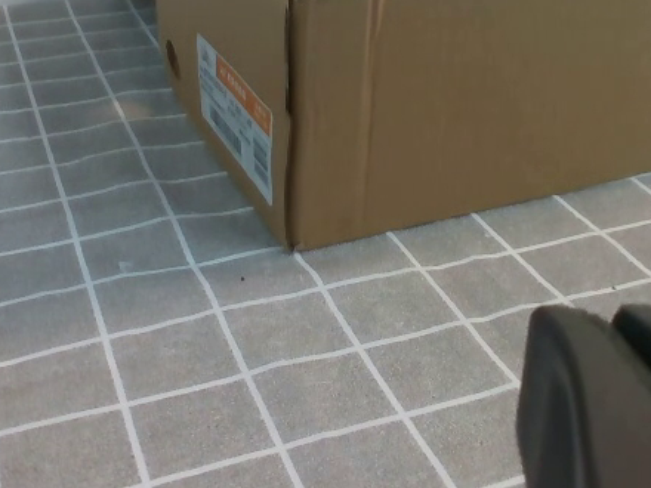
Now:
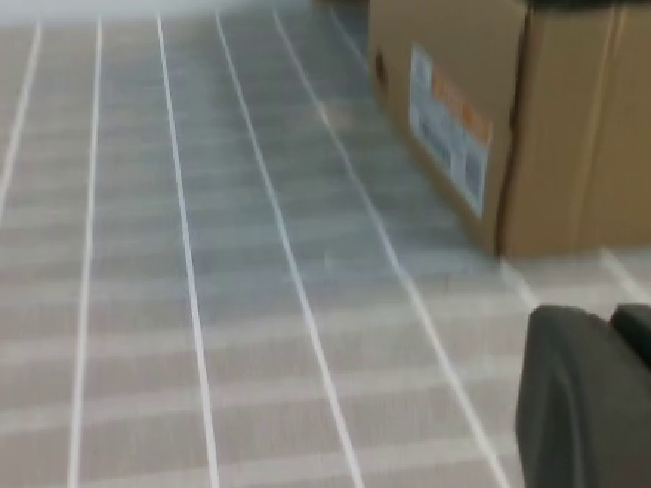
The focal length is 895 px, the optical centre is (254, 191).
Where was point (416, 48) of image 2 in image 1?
[200, 35]
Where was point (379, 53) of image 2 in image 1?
[169, 42]
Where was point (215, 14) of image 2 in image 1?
[3, 5]
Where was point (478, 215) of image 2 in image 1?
[270, 203]
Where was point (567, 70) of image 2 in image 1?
[335, 55]
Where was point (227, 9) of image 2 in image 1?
[15, 0]
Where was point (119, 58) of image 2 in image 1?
out of view
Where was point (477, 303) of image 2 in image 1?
[271, 292]
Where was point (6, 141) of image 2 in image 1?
out of view
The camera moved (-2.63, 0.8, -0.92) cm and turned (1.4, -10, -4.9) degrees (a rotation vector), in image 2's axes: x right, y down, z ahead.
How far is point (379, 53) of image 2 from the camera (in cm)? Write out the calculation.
Match in image 1: (169, 42)
Lens distortion: small
With the camera's turn undone = (169, 42) rotated by (-1.4, 10, 4.9) degrees = (338, 64)
Parallax in x = 338 − 379 = -41 px
Pixels from centre = 338 − 254 = 84 px
Depth = (focal length × move right − pixels from centre × move ahead) / parallax = (895 × (-2.63) − 84 × (-0.92)) / (-41) = (-2353.85 − (-77.28)) / (-41) = -2276.57 / (-41) = 55.5 cm
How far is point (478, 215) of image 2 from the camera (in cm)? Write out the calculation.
Match in image 1: (270, 203)
Lens distortion: small
With the camera's turn undone = (270, 203) rotated by (-1.4, 10, 4.9) degrees = (426, 233)
Parallax in x = 426 − 478 = -52 px
Pixels from centre = 426 − 254 = 172 px
Depth = (focal length × move right − pixels from centre × move ahead) / parallax = (895 × (-2.63) − 172 × (-0.92)) / (-52) = (-2353.85 − (-158.24)) / (-52) = -2195.61 / (-52) = 42.2 cm
